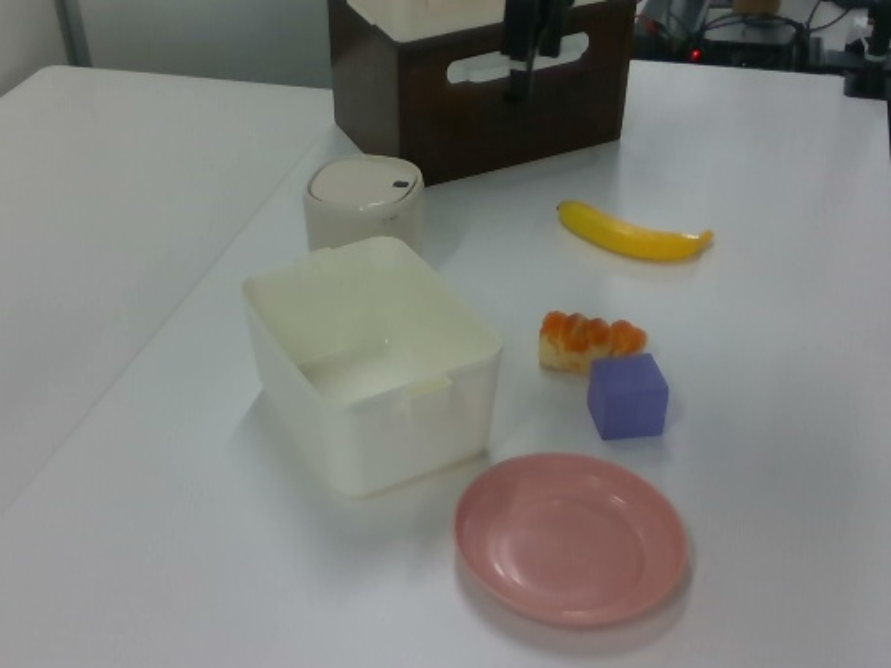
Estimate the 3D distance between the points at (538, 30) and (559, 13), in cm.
9.0
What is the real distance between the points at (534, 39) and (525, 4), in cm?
4.5
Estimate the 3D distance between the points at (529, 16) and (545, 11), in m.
0.040
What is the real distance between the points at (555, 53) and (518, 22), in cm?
13.7
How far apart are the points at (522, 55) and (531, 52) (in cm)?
1.9
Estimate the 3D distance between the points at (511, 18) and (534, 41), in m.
0.038
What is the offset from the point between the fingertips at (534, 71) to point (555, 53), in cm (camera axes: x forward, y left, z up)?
2.6, -2.7, 2.4
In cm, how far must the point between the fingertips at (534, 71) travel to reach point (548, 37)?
4.7
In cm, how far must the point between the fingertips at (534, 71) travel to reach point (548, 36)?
4.8
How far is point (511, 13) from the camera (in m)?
0.980
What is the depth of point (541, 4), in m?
1.001
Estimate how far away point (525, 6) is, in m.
0.971
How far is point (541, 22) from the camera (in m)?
1.006
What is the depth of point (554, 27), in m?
1.089
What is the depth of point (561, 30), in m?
1.087
